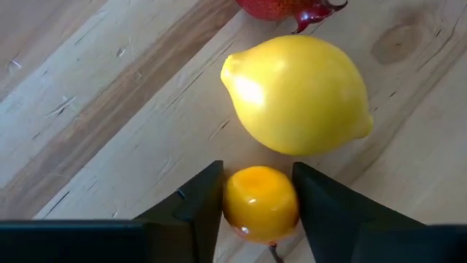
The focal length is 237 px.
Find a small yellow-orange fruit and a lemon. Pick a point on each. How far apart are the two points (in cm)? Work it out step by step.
Small yellow-orange fruit: at (261, 202), depth ≈ 8.5 cm
Lemon: at (297, 95), depth ≈ 7.7 cm
Difference across the image ≈ 3.9 cm
Depth difference = 8.5 - 7.7 = 0.8 cm
Total distance = √(difference across the image² + depth difference²) = √(3.9² + 0.8²) = 4.0 cm
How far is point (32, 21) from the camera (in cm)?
9.8
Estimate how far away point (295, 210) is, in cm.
8.8
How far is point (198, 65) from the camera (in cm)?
10.6
